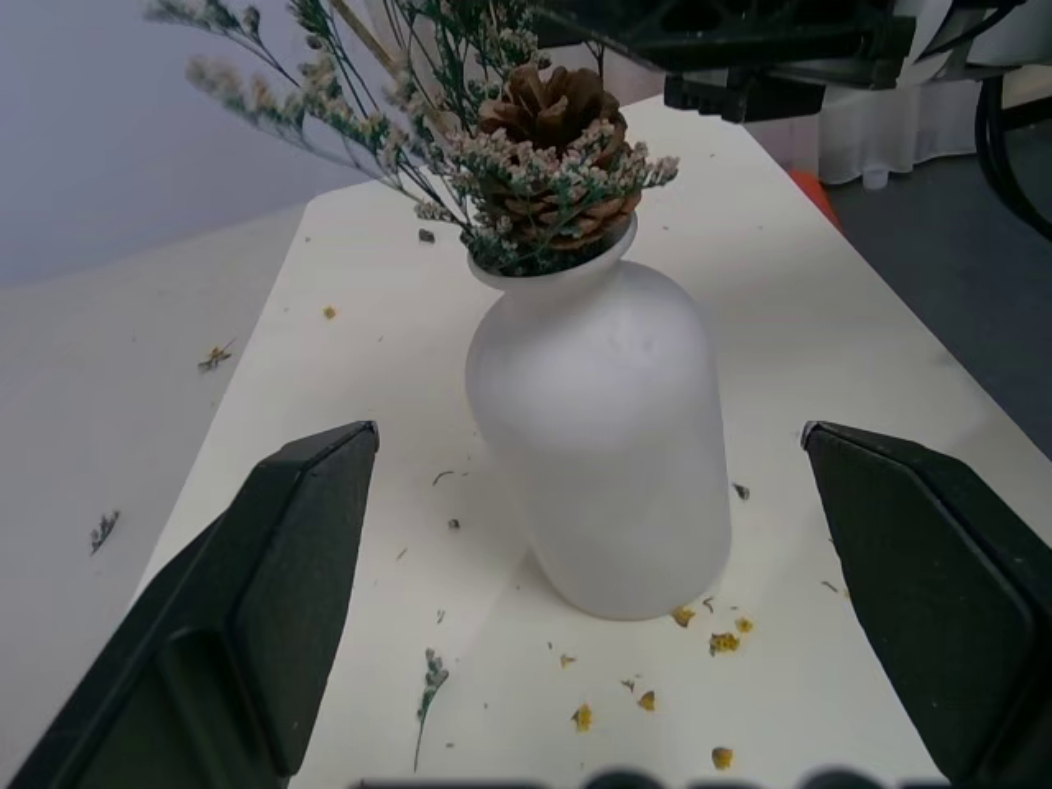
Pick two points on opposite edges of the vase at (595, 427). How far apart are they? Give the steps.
Actual size ≈ 6.8 cm
Opposite edges: (490, 454), (717, 398)
Size in pixels = √((717 - 490)² + (454 - 398)²) = 234 px
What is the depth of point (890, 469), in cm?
8.0
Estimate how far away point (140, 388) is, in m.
0.45
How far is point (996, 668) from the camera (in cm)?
6.4
